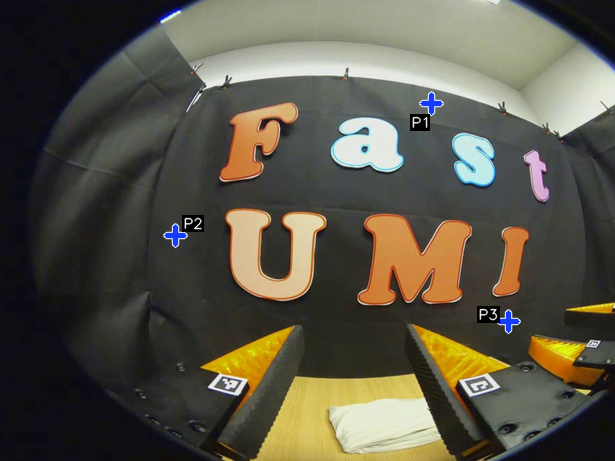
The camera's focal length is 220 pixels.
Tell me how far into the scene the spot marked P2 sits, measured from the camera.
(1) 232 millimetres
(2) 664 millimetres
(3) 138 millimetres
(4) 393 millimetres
2
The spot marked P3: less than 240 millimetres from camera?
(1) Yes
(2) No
2
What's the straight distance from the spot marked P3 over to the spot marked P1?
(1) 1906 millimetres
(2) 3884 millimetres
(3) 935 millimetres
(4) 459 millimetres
3
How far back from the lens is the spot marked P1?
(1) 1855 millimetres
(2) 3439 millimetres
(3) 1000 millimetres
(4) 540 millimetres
4
